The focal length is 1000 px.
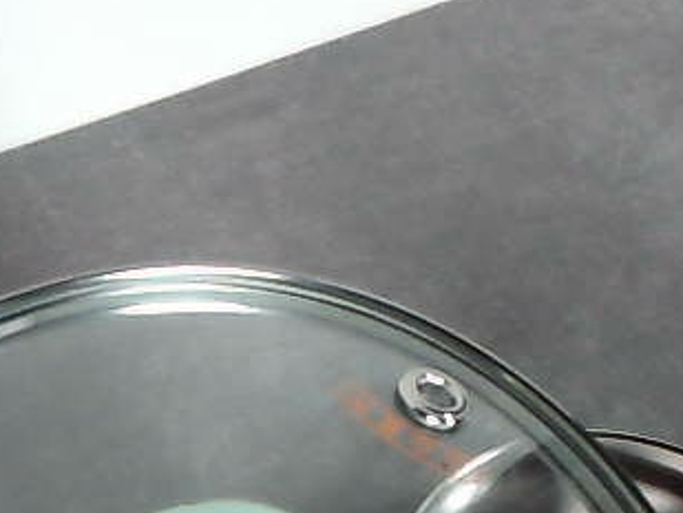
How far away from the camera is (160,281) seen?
18.2cm

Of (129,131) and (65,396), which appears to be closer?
(65,396)

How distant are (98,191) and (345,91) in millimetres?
175

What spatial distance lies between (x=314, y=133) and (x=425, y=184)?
0.074 meters

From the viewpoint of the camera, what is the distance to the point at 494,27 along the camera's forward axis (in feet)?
2.330

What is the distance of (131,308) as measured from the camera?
0.592 feet

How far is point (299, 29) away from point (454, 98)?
4.23 inches

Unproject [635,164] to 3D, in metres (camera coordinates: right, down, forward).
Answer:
(0.178, -0.054, 0.648)

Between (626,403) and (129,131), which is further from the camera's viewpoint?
(129,131)

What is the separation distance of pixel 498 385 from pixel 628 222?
1.507ft

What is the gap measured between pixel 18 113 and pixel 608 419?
363 mm

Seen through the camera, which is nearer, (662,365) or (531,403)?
(531,403)

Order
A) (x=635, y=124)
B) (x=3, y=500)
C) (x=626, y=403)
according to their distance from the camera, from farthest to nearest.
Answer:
(x=635, y=124) → (x=626, y=403) → (x=3, y=500)

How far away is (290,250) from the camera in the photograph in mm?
564

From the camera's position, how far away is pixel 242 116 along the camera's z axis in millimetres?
623

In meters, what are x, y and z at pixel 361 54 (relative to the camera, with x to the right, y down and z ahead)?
(0.012, -0.131, 0.675)

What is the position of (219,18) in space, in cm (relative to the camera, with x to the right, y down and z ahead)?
(-7.3, -14.1, 60.9)

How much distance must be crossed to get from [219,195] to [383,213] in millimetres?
95

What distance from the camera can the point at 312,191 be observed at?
594 mm

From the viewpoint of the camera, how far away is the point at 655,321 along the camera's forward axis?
0.574 metres

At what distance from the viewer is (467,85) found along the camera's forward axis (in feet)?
2.201

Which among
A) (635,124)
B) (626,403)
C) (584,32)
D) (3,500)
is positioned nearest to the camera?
(3,500)

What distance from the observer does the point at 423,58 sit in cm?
68.0
